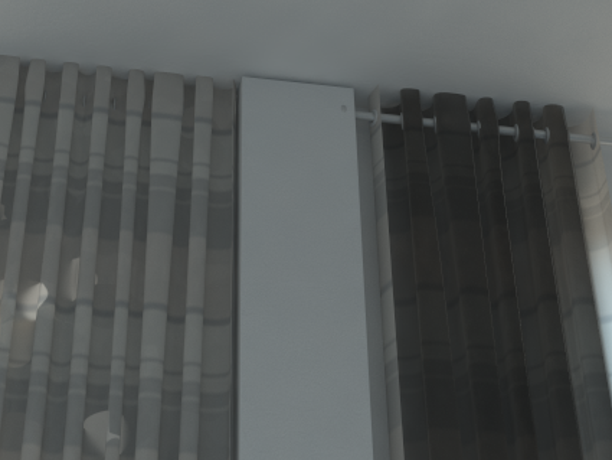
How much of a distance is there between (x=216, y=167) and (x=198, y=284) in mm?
479

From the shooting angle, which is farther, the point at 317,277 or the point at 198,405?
the point at 317,277

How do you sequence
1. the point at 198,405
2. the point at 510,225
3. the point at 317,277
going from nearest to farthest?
the point at 198,405 < the point at 317,277 < the point at 510,225

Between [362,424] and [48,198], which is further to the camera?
[48,198]

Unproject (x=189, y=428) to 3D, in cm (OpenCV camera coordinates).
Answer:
(-32, 54, 352)

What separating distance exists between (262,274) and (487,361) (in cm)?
70

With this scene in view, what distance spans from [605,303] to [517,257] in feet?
1.01

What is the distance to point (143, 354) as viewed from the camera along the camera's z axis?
11.9 ft

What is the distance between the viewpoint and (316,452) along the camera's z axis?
3546 millimetres

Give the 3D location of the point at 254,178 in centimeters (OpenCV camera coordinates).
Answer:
(-16, -16, 396)

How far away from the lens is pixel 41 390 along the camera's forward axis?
3.50 m

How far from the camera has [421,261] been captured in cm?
392

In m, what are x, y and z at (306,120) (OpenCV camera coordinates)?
(0.00, -0.35, 4.12)

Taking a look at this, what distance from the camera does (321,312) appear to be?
12.4 feet

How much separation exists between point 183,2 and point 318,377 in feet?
3.94

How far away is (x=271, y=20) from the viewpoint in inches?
155

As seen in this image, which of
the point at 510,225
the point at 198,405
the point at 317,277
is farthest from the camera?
the point at 510,225

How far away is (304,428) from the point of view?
3.57 meters

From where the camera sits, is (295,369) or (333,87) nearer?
(295,369)

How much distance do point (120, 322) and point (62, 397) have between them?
27 cm

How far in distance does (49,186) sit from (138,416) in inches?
32.2

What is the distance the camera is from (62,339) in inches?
144

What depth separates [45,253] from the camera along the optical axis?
12.2ft
